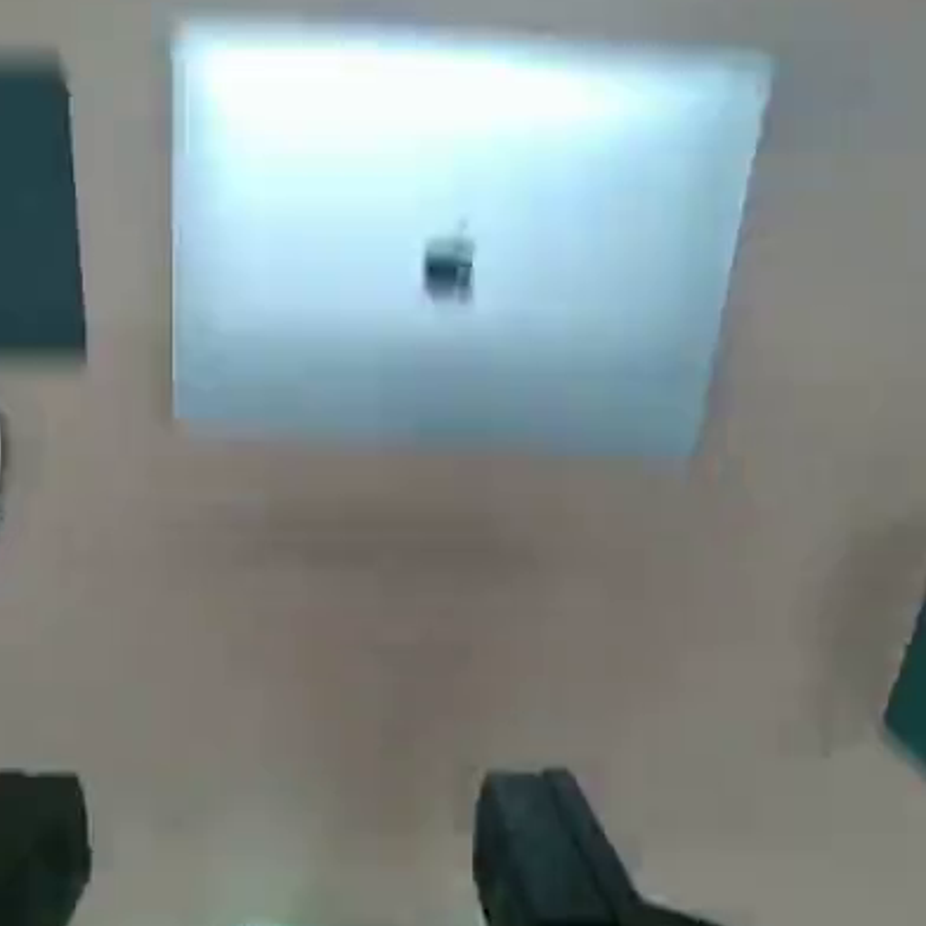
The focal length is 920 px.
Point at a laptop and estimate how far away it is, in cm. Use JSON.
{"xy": [459, 244], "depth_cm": 49.7}
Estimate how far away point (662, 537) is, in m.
0.558
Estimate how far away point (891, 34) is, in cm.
46.2
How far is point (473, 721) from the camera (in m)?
0.607
